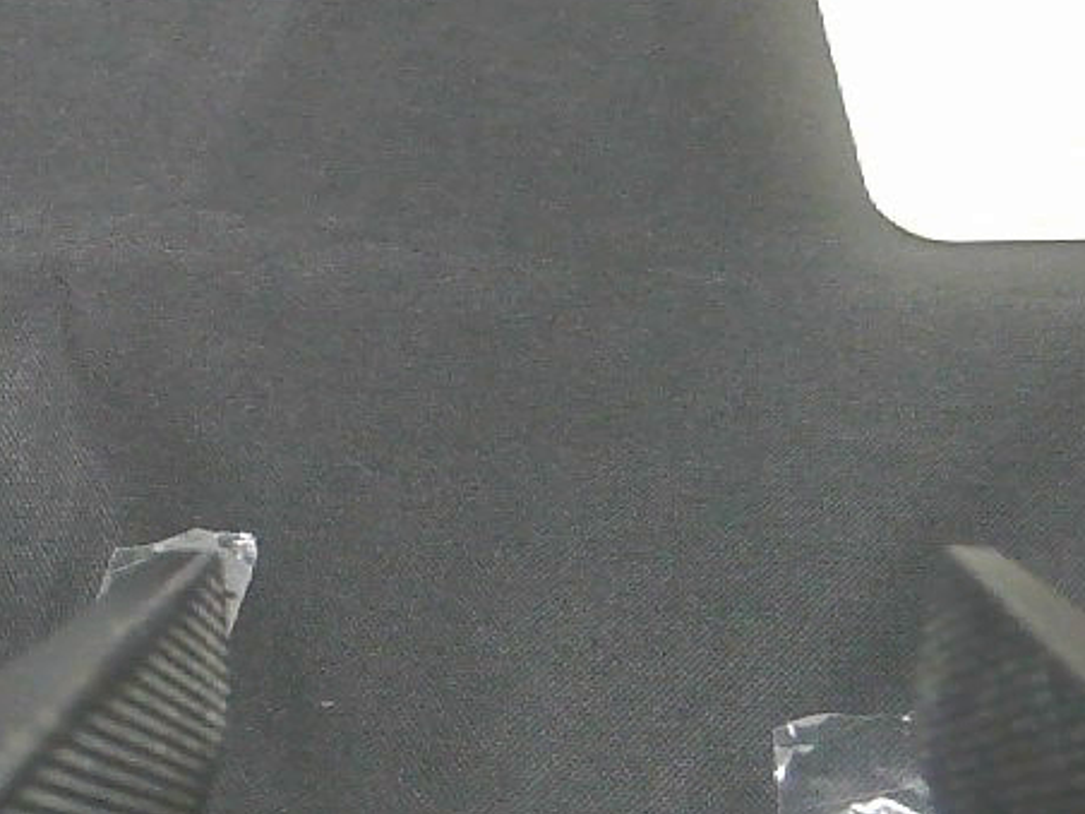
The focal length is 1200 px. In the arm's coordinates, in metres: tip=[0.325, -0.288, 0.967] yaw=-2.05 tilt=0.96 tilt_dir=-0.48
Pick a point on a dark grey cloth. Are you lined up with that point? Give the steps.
Dark grey cloth: at (344, 176)
Going straight down, the gripper lands: below the image
Error right in the image ~ -0.087 m
Error up in the image ~ 0.301 m
Image right, in the arm's axes = (cos(yaw), sin(yaw)) = (cos(-2.05), sin(-2.05)) = (-0.461, -0.887)
Image up, in the arm's axes = (-sin(yaw), cos(yaw)) = (0.887, -0.461)
Move = error right * image right + error up * image up = -0.087 * (-0.461, -0.887) + 0.301 * (0.887, -0.461) = (0.307, -0.062) m
Target = tip + move = (0.325, -0.288) + (0.307, -0.062) = (0.632, -0.350) m
Distance to move = sqrt(0.307**2 + (-0.062)**2) = 0.313 m
Lined up (within 0.02 m)? 0.313 >= 0.02, so no
